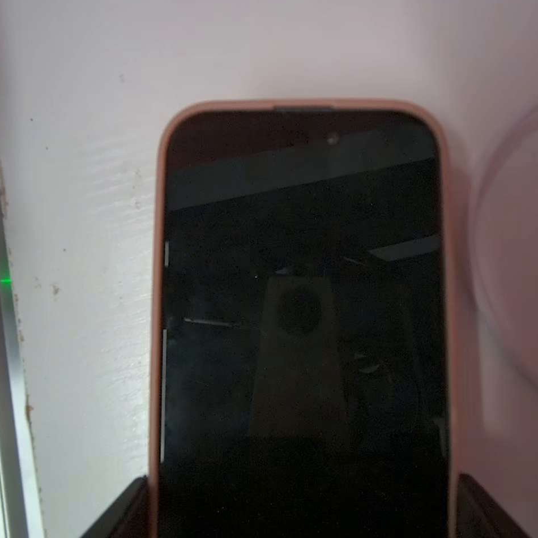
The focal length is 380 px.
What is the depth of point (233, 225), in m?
0.095
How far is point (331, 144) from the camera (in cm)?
9.7
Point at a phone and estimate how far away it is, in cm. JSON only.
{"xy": [302, 492], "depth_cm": 8.8}
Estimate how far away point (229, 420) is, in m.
0.089
